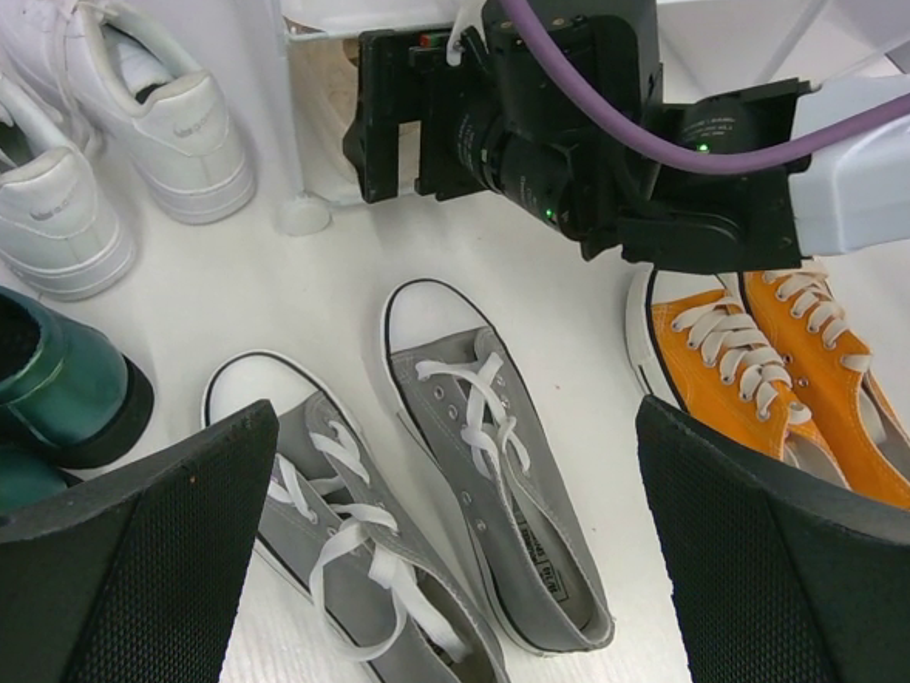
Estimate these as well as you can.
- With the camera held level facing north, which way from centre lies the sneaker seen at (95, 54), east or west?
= west
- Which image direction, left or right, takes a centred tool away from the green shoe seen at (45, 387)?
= right
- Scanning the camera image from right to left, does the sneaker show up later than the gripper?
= yes
